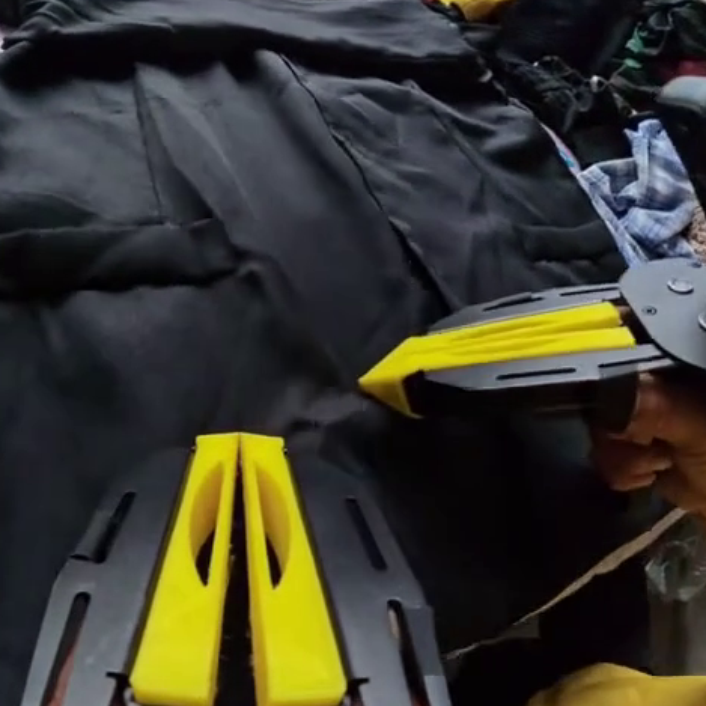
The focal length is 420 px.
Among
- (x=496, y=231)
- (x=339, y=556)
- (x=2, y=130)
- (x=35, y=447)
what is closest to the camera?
(x=339, y=556)

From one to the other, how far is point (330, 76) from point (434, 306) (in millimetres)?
270

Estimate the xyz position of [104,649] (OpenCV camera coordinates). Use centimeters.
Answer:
(-3.8, 4.8, 4.8)

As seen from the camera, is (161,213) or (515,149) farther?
(515,149)

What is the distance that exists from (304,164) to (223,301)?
0.460 ft

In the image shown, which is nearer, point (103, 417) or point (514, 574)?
point (103, 417)

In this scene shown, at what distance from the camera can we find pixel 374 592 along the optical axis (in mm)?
74

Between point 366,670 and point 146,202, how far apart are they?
26.1 cm

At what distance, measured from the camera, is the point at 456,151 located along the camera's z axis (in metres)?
0.415

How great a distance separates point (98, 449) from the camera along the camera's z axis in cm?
16.3

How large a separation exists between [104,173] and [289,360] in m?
0.170

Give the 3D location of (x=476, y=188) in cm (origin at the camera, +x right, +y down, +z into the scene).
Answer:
(12.1, -15.4, 39.4)

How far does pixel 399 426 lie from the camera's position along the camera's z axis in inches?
9.22

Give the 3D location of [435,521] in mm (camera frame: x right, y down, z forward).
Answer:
(48, 88, 220)

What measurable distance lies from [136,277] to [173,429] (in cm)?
8.8

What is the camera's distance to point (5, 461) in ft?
0.456

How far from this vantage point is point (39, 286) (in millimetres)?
180

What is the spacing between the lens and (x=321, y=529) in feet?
0.283

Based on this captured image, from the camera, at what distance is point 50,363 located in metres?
0.168

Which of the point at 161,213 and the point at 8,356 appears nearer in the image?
the point at 8,356

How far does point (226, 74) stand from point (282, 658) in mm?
422

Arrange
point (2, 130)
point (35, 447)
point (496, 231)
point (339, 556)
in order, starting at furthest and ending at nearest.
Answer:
point (496, 231) → point (2, 130) → point (35, 447) → point (339, 556)

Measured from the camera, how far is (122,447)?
0.168 m
